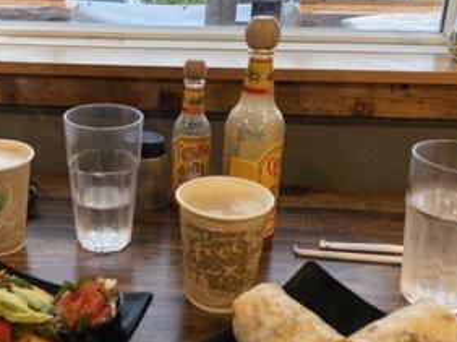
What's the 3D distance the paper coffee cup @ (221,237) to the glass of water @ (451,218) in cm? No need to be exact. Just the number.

21

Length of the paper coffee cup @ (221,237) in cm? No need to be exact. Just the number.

11

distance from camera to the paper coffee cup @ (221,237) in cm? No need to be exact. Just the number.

65

